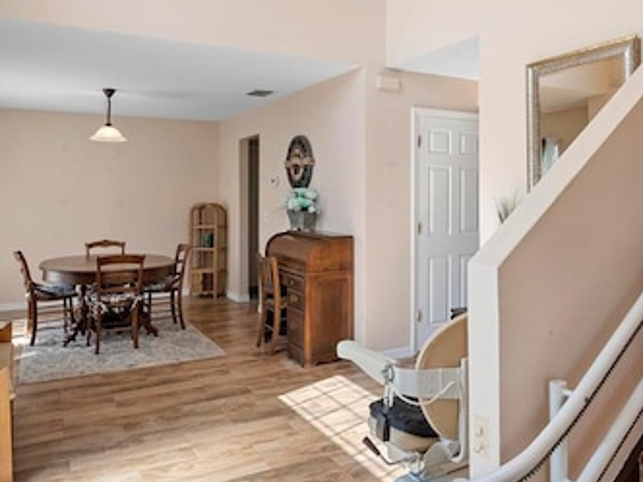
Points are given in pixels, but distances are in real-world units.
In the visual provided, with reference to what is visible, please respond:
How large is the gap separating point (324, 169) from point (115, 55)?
196 cm

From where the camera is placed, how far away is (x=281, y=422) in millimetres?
3476

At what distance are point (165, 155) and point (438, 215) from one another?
4.35m

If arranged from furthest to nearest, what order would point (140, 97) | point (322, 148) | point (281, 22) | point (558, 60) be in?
point (140, 97) → point (322, 148) → point (281, 22) → point (558, 60)

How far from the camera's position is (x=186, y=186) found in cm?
789

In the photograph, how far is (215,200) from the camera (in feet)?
26.4

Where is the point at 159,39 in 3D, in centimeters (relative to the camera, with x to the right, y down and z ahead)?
(-111, -141, 389)

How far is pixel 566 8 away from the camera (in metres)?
3.00

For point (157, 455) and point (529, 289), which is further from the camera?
point (157, 455)

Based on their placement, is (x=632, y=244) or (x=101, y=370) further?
(x=101, y=370)

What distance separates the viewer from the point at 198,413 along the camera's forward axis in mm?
3658

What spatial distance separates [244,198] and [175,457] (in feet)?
15.5

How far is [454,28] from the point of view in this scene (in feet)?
12.6

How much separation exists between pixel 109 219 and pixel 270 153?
256cm

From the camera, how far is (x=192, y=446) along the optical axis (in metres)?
3.18

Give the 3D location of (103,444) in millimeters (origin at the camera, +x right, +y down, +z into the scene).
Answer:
(-1182, 1106, 3260)

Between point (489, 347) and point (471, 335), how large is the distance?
3.0 inches

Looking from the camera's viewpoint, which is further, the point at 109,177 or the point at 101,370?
the point at 109,177

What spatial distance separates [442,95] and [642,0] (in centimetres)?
233

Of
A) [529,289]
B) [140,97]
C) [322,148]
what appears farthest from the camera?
[140,97]

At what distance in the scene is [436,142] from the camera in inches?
191

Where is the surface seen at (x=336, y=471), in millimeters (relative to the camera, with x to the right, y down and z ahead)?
(85, 1142, 2870)

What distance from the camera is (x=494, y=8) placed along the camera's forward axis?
3.49 metres
